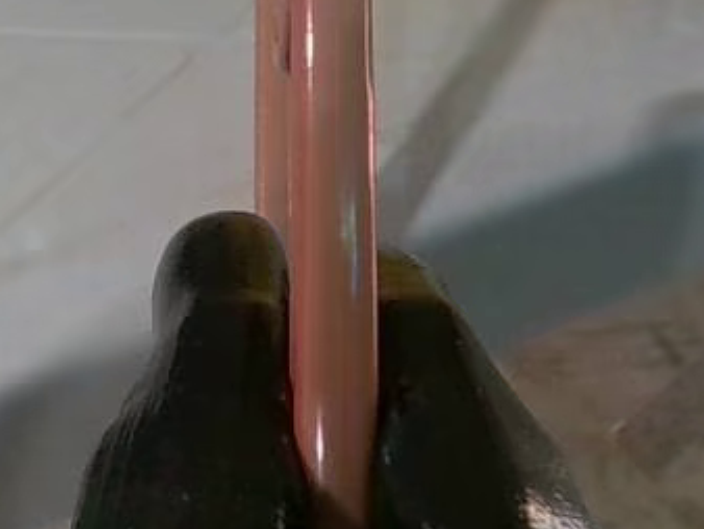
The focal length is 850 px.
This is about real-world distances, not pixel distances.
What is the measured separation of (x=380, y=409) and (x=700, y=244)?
0.17 m

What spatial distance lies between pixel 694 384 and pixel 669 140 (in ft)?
3.24

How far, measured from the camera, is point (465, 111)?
198 mm

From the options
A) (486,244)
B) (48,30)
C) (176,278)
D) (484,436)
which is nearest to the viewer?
(484,436)

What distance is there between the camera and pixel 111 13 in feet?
0.83

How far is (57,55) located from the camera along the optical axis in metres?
0.23

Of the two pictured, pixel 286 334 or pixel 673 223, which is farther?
pixel 673 223

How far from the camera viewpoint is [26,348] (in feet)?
0.45

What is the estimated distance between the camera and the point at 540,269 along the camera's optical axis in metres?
0.19

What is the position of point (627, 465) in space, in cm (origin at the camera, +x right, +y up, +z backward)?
(30.7, -22.6, -101.0)

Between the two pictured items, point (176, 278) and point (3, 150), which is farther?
point (3, 150)

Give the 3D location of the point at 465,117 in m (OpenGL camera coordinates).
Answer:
(0.026, 0.034, -0.197)

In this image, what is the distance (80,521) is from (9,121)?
163 millimetres

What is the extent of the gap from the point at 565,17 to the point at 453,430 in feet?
0.64

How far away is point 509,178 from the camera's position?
178mm

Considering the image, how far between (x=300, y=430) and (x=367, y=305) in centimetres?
1.1

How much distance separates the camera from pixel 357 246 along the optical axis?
0.07 meters

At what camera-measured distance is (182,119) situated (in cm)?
19.9

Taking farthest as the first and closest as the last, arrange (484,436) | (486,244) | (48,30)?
(48,30) → (486,244) → (484,436)

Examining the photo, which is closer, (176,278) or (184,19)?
(176,278)

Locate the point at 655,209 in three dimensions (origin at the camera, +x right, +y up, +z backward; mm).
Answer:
(67, 13, -197)

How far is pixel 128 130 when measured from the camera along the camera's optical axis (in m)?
0.20
